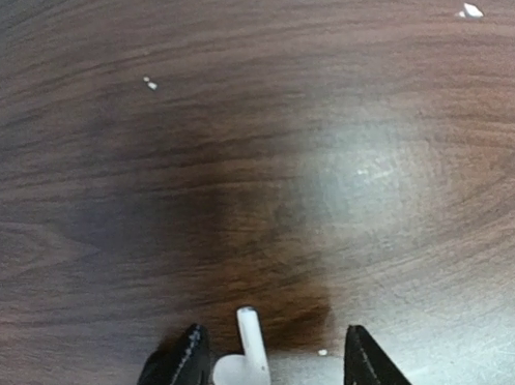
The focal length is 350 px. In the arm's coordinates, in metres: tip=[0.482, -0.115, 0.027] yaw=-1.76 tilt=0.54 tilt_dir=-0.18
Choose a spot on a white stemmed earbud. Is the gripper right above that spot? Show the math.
White stemmed earbud: pixel (241, 378)
Where the gripper would land: (276, 324)
Offset right in the image ≈ -0.012 m
Offset up in the image ≈ -0.020 m
Image right, in the arm's axes = (cos(yaw), sin(yaw)) = (cos(-1.76), sin(-1.76)) = (-0.188, -0.982)
Image up, in the arm's axes = (-sin(yaw), cos(yaw)) = (0.982, -0.188)
Move = offset right · image right + offset up · image up = -0.012 · (-0.188, -0.982) + (-0.020) · (0.982, -0.188) = (-0.017, 0.016) m
Goal = tip + move = (0.482, -0.115) + (-0.017, 0.016) = (0.465, -0.099) m
Distance to move = √((-0.017)² + 0.016²) = 0.023 m
Lined up (within 0.02 m)? 0.023 ≥ 0.02, so no
